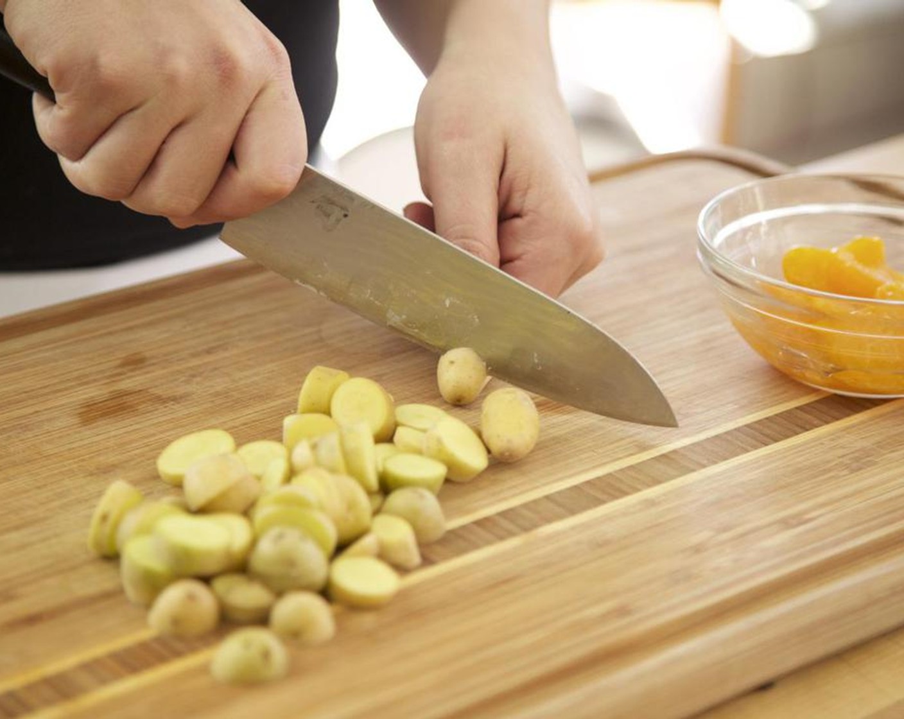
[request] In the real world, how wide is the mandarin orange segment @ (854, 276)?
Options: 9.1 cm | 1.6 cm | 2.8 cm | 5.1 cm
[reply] 1.6 cm
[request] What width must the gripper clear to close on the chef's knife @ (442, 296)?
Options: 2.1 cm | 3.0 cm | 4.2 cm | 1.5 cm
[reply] 4.2 cm
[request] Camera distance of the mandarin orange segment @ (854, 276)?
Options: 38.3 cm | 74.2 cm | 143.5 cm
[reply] 74.2 cm
